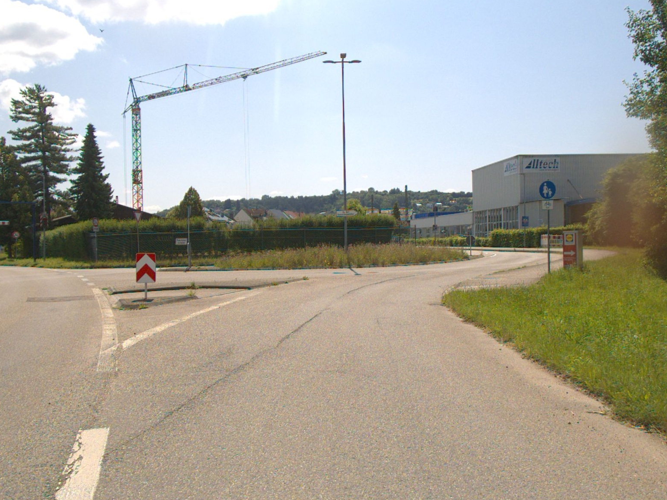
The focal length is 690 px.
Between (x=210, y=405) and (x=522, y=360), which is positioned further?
(x=522, y=360)

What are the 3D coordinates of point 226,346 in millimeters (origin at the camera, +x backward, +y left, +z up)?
(-10656, 1644, -1411)

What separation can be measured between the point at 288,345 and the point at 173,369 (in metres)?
2.51

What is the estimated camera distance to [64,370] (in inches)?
335

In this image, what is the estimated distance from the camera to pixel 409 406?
670 cm

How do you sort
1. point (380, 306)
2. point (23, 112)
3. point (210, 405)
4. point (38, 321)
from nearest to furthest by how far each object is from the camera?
point (210, 405)
point (38, 321)
point (380, 306)
point (23, 112)

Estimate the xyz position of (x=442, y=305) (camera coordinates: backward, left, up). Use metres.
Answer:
(-18.22, -2.86, -1.37)

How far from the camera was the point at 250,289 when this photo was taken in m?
22.9

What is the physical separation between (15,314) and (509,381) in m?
12.8

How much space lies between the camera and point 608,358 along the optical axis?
26.4 ft

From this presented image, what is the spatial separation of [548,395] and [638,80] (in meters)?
10.5

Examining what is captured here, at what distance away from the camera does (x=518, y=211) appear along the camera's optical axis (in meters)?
73.1

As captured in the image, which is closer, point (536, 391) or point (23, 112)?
point (536, 391)

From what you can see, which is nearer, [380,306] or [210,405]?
[210,405]

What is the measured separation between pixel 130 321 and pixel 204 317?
159 cm

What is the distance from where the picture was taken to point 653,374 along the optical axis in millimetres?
7136

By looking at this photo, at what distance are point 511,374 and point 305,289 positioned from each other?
14867 millimetres

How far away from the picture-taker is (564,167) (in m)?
73.8

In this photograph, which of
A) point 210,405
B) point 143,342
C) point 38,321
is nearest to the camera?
point 210,405

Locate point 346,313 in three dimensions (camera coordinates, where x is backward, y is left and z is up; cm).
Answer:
(-1575, -30, -137)

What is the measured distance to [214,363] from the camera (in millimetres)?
8985

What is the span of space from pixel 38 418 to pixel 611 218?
48.4 m

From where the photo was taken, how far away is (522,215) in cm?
7227
